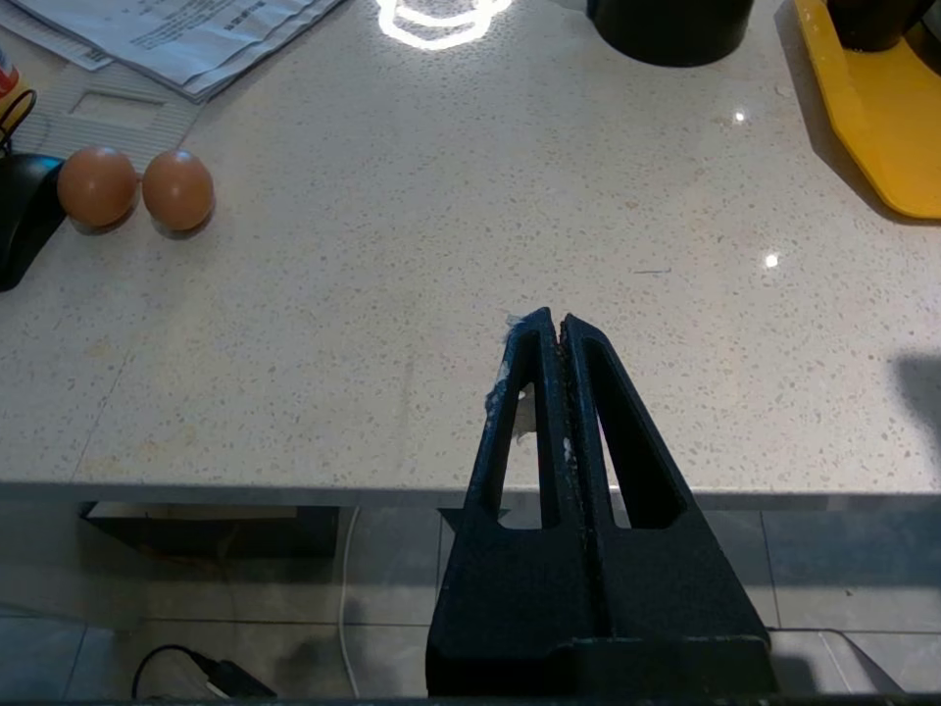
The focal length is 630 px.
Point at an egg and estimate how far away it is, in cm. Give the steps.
Position in the image: (176, 175)
Opposite edges: (173, 151), (182, 229)
Size in pixels = sqrt((182 - 173)^2 + (229 - 151)^2) = 79 px
True size: about 5.4 cm
Distance from the camera = focal length * true size / size in pixels = 630 * 5.4 / 79 = 43.1 cm
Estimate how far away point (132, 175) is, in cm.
44.1
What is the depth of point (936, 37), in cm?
51.6
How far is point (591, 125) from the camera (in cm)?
49.8
